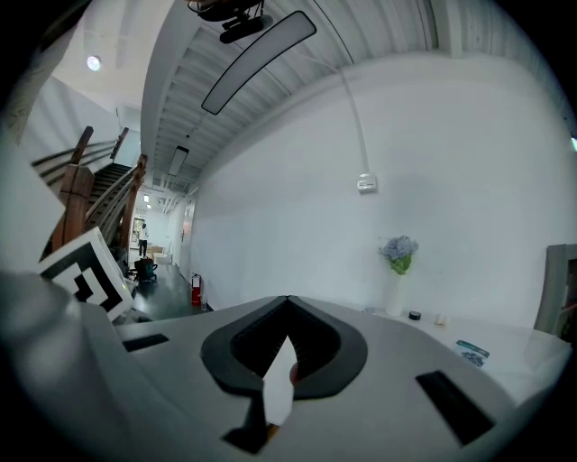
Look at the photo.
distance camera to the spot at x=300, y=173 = 0.874 metres
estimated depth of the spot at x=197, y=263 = 1.966 metres
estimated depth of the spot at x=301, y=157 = 0.886 metres
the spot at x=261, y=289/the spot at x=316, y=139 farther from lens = the spot at x=261, y=289
